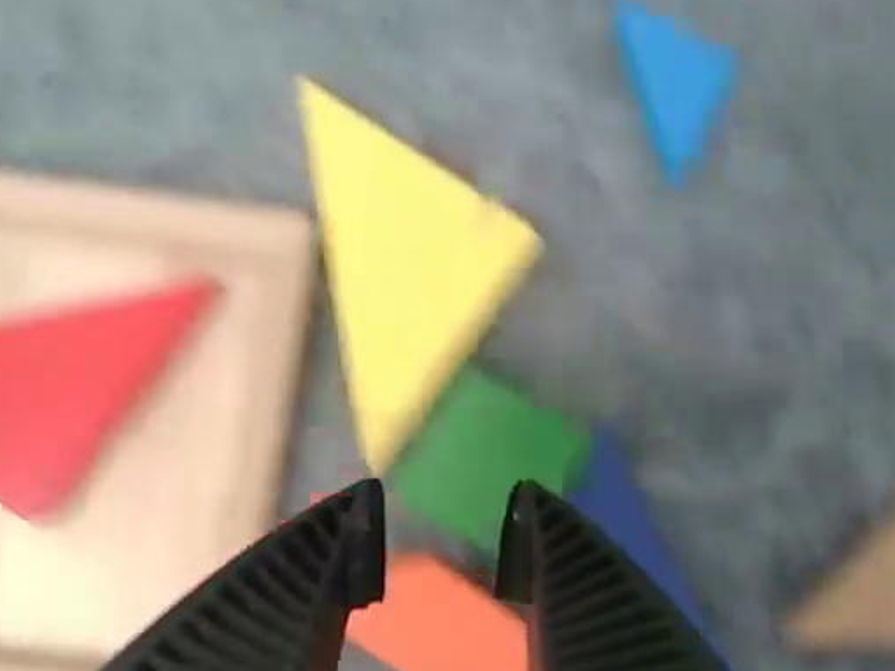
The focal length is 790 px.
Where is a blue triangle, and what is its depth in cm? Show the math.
Location: (675, 83)
Endpoints: (638, 96), (732, 62)
Span in the image = √((732 − 638)² + (96 − 62)²) = 100 px
Physical span ≈ 2.4 cm
Depth = focal length × physical span ÷ span in the image = 790 × 2.4 ÷ 100 = 19.0 cm
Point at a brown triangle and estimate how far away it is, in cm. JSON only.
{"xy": [878, 589], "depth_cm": 18.4}
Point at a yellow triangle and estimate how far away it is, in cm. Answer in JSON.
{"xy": [403, 267], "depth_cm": 18.7}
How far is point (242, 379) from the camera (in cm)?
18.9
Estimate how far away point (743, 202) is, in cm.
19.7
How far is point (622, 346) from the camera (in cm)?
19.3
